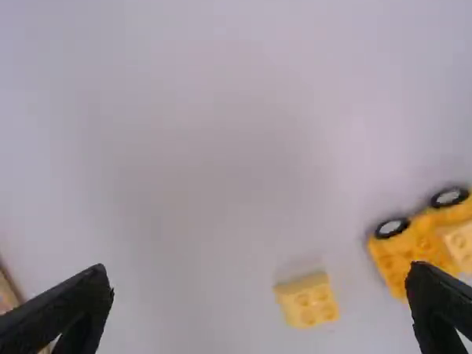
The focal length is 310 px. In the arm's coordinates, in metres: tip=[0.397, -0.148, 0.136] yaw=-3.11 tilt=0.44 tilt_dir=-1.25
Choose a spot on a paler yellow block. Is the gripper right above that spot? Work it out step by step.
Paler yellow block: pixel (306, 299)
Going straight down, the gripper lands at: (285, 202)
Offset right in the picture: about 0.017 m
Offset up in the picture: about -0.076 m
Picture right, in the arm's axes = (cos(yaw), sin(yaw)) = (cos(-3.11), sin(-3.11)) = (-1.000, -0.032)
Picture up, in the arm's axes = (-sin(yaw), cos(yaw)) = (0.032, -1.000)
Move = offset right * picture right + offset up * picture up = 0.017 * (-1.000, -0.032) + (-0.076) * (0.032, -1.000) = (-0.019, 0.075) m
New position = tip + move = (0.397, -0.148) + (-0.019, 0.075) = (0.378, -0.073) m
Length of the move = sqrt((-0.019)^2 + 0.075^2) = 0.077 m
Lined up (within 0.02 m)? 0.077 >= 0.02, so no
